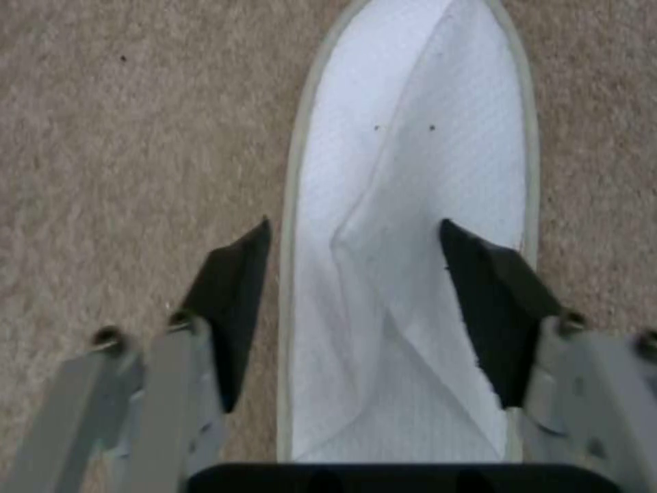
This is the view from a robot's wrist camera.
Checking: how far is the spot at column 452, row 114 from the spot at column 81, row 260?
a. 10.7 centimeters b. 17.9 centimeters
b.
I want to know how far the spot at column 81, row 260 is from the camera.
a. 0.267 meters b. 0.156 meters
b.
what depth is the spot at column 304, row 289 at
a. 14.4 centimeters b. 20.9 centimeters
a.
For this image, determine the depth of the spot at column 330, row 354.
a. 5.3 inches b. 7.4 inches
a.
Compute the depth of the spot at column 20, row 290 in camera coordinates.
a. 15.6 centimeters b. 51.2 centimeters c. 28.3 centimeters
a.
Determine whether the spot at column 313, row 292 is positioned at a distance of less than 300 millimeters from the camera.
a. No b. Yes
b.
